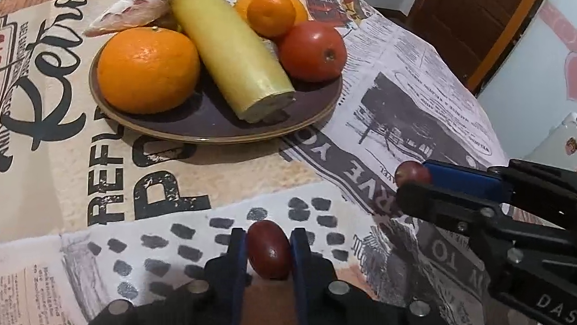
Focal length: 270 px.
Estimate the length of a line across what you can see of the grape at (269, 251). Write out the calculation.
Actual size ≈ 2.8 cm
Edges: (269, 220), (269, 280)
Size in the image = 280 − 220 = 60 px
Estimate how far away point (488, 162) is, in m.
0.20
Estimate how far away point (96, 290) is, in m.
0.10
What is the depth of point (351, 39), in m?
0.26
